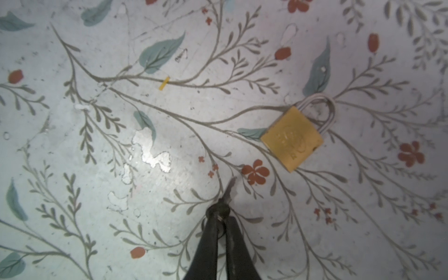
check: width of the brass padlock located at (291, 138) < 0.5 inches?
No
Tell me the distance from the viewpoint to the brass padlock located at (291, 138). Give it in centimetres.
Around 8.2 centimetres
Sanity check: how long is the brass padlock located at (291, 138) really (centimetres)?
Around 4.6 centimetres
